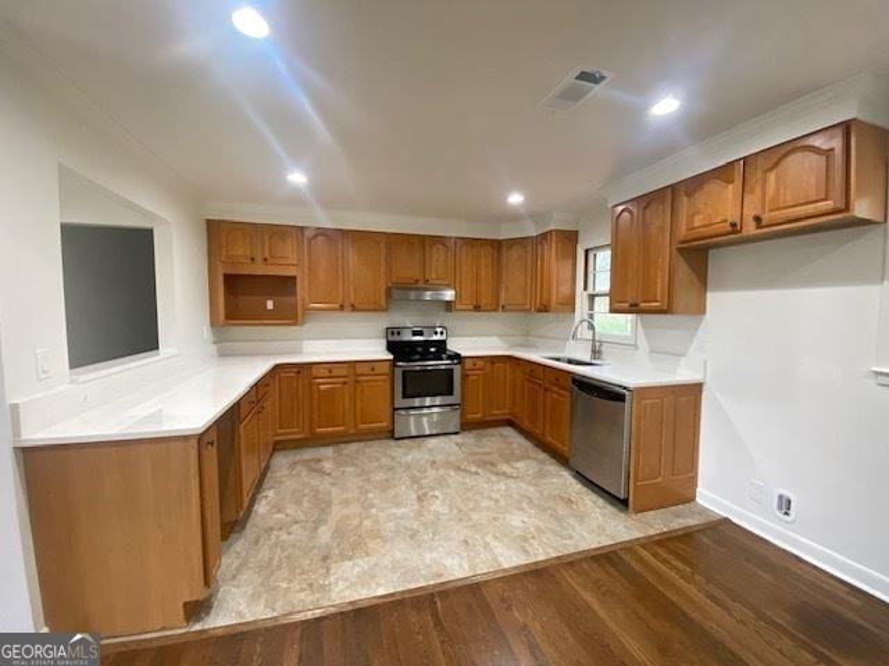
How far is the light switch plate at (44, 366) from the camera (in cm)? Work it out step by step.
Endpoints: (42, 349), (45, 379)
Actual size ≈ 13.1 cm
Size in pixels = √((45 - 42)² + (379 - 349)²) = 30 px
Focal length ≈ 380 px
Depth = focal length · actual size / size in pixels = 380 · 13.1 / 30 = 165.9 cm
